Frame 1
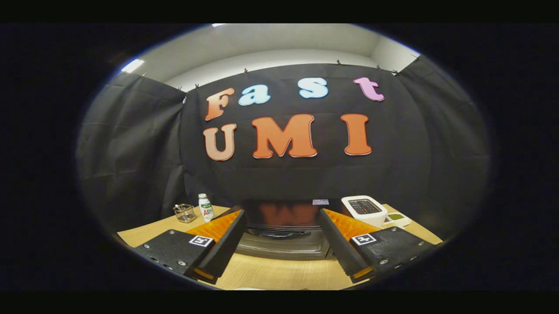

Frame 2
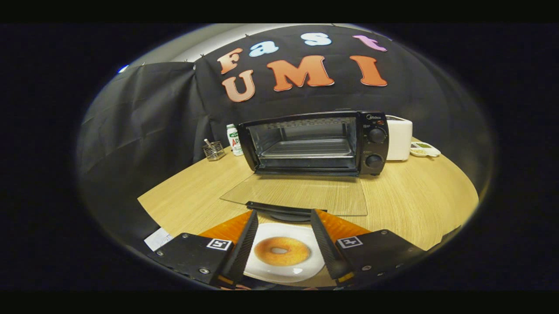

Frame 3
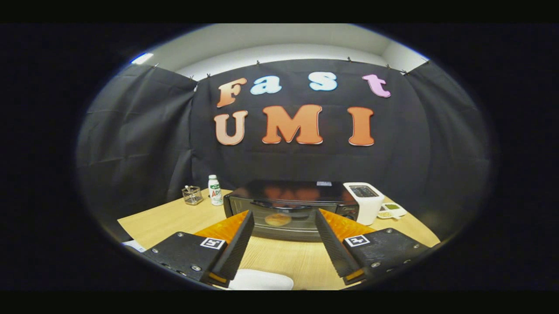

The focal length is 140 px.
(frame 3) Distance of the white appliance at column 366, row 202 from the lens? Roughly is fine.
35 cm

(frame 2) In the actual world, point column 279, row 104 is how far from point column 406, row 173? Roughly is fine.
75 cm

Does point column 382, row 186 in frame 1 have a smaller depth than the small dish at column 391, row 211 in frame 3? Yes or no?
No

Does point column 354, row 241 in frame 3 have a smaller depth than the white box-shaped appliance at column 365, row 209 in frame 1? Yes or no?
Yes

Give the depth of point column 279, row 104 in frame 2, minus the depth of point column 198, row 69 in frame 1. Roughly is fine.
-53 cm

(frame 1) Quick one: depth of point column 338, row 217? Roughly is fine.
12 cm

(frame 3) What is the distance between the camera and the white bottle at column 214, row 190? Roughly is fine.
56 cm

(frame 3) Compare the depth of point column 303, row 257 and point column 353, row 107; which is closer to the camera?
Point column 303, row 257

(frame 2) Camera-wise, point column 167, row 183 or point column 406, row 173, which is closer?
Point column 406, row 173

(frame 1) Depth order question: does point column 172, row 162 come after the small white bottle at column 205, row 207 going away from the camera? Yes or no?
Yes

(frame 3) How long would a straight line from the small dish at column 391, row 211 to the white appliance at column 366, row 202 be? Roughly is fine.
25 cm

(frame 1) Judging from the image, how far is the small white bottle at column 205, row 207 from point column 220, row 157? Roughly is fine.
44 cm

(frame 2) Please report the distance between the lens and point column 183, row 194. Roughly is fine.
41 cm

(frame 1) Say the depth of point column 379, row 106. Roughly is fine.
65 cm

